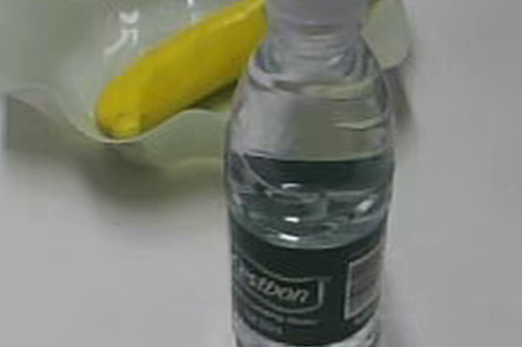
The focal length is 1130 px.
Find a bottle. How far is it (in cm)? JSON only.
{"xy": [311, 136], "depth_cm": 35.6}
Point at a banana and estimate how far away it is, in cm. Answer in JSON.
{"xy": [208, 56], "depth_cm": 53.9}
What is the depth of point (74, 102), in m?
0.575
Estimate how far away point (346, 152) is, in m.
0.360
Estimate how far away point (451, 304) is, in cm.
46.7
